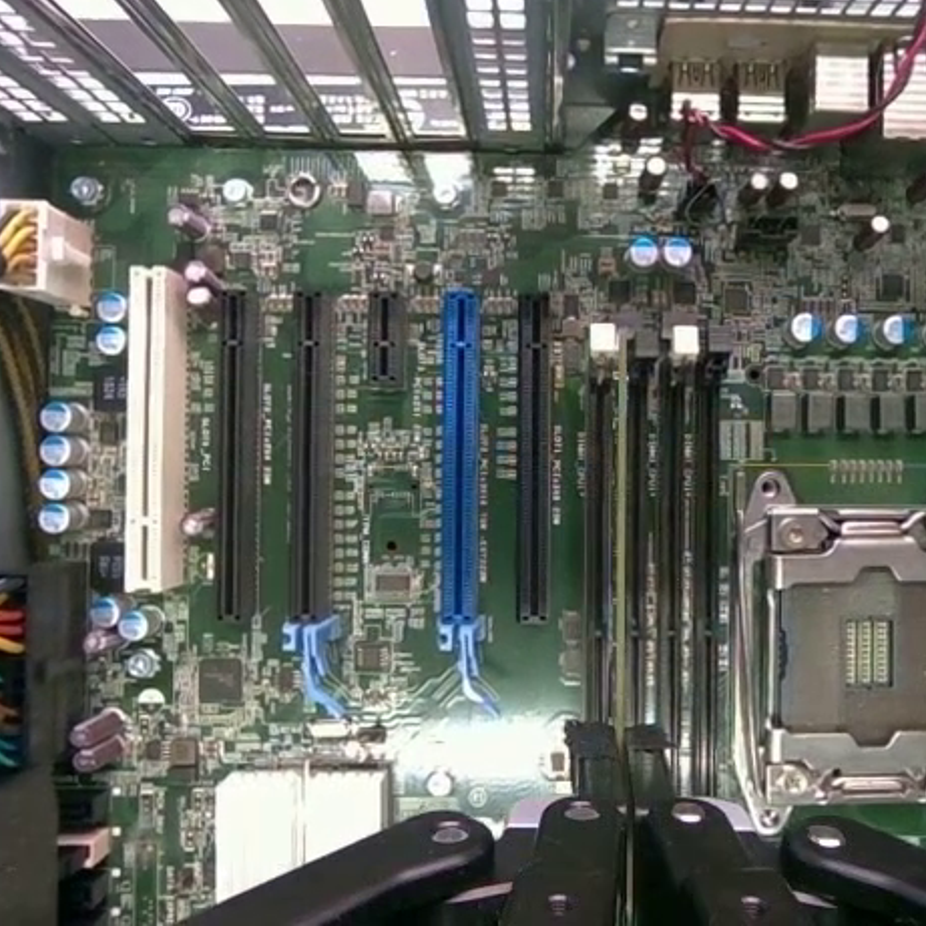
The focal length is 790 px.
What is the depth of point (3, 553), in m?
0.210
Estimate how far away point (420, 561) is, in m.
0.224
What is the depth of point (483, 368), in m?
0.226
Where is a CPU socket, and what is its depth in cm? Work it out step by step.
Pixel: (872, 696)
Edge pixels: (871, 510), (874, 803)
Size in pixels = √((874 − 871)² + (803 − 510)²) = 293 px
True size ≈ 8.4 cm
Depth = focal length × true size / size in pixels = 790 × 8.4 / 293 = 22.6 cm
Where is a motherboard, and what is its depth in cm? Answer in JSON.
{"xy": [744, 452], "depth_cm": 22.8}
